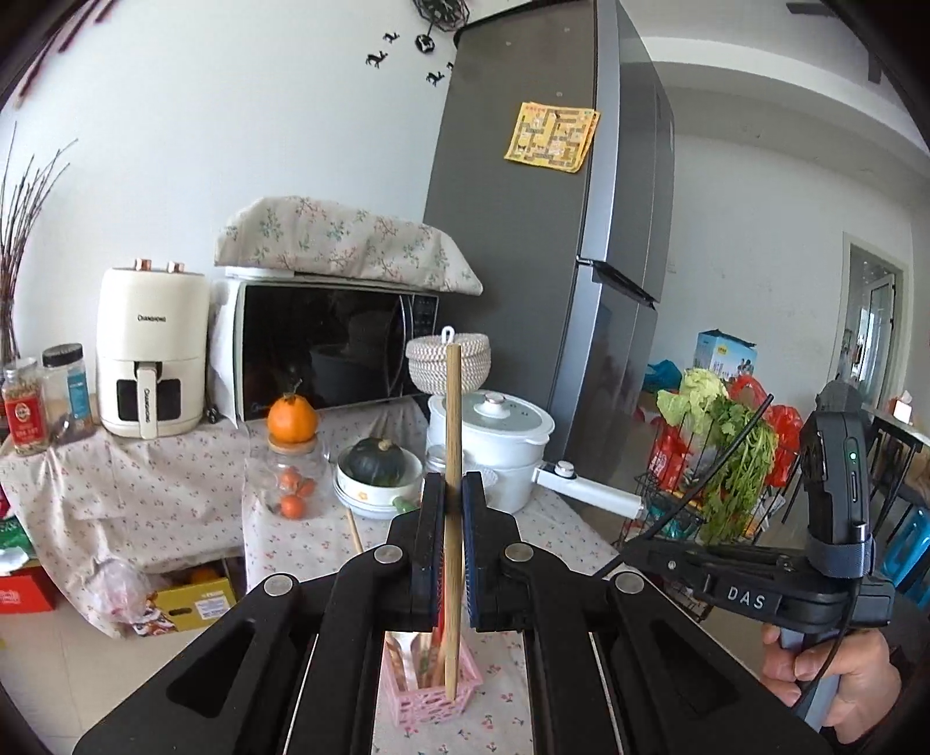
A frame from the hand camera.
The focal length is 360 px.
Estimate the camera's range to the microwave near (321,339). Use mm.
632 millimeters, roughly.

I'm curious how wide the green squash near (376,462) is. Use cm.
Somewhere near 10.6 centimeters.

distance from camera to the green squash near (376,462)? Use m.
The depth is 0.578 meters.

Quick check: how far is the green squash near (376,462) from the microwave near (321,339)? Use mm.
That's roughly 253 millimeters.

